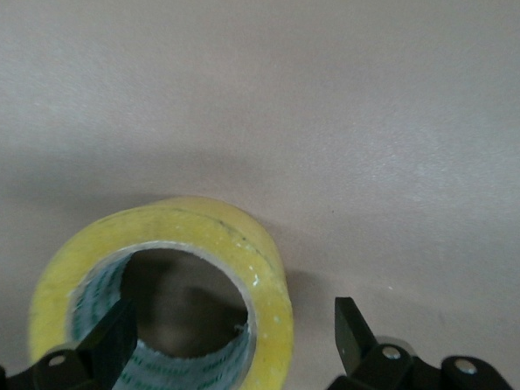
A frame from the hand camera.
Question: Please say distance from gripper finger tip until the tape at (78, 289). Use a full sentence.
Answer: The distance from the fingertips to the tape at (78, 289) is 0.070 meters.

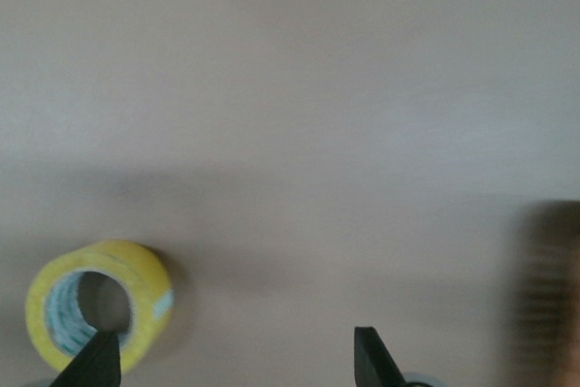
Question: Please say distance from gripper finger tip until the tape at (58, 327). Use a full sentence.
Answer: The distance from the fingertips to the tape at (58, 327) is 0.236 meters.

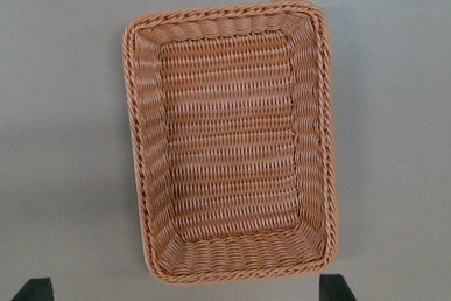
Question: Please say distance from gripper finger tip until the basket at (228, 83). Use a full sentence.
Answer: The distance from the fingertips to the basket at (228, 83) is 0.442 meters.

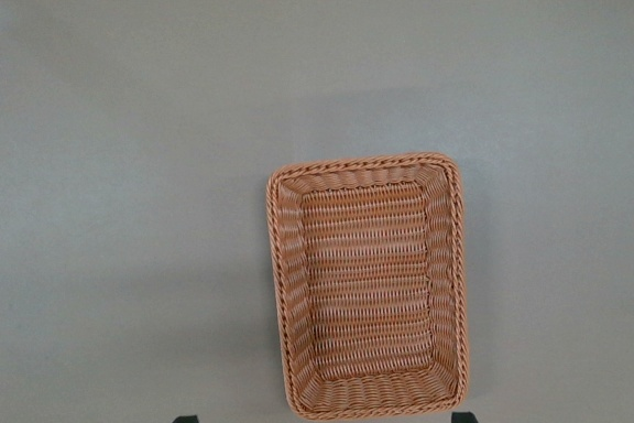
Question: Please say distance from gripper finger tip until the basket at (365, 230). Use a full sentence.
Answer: The distance from the fingertips to the basket at (365, 230) is 0.442 meters.

